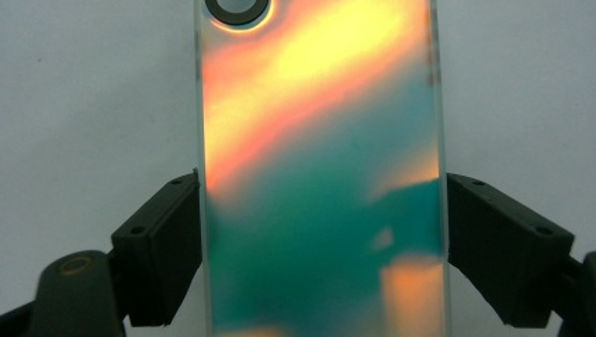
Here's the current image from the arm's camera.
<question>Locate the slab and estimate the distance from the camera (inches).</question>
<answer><319, 174>, 3 inches</answer>
